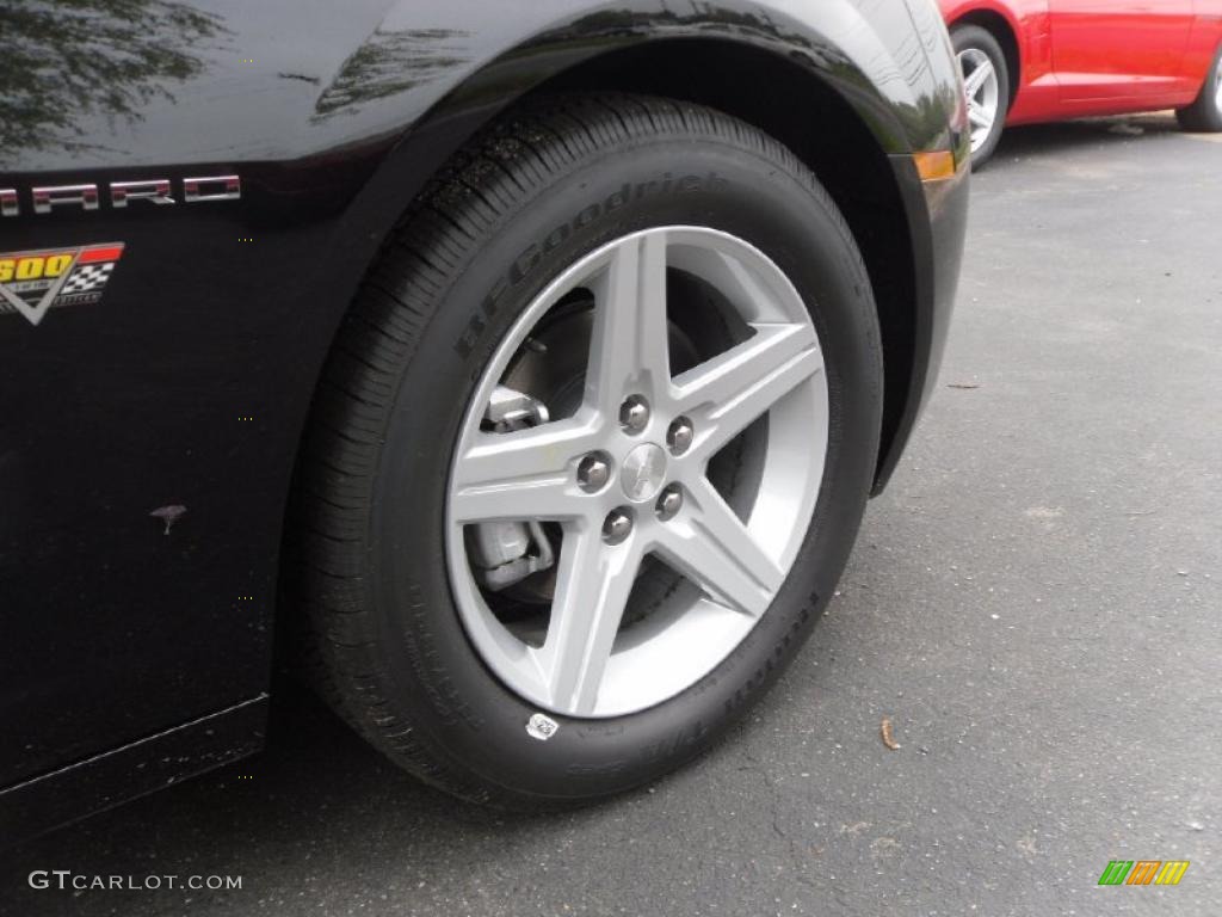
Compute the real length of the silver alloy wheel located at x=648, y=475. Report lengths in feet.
About 1.7 ft.
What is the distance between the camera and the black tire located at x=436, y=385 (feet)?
About 5.3 ft.
